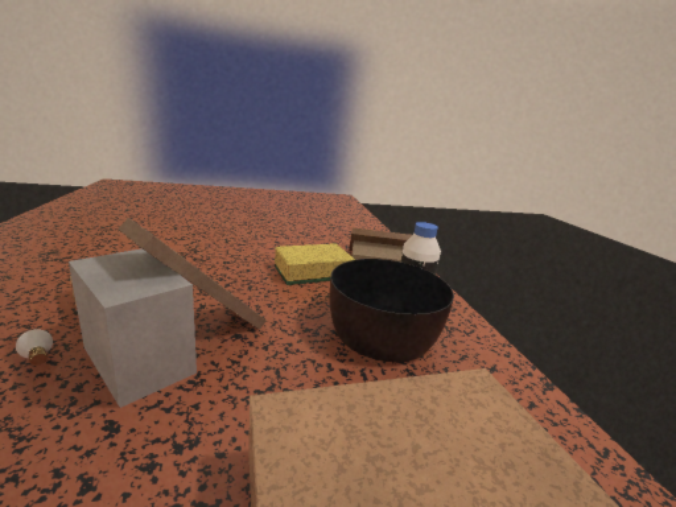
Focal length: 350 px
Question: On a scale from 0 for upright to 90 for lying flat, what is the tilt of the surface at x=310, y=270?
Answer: 1 deg.

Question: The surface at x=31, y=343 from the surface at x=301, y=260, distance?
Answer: 30.3 cm.

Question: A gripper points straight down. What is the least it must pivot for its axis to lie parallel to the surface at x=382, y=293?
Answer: 16 deg.

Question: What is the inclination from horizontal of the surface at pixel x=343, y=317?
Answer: 83 deg.

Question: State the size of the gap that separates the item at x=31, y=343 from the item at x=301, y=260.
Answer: 26.4 cm.

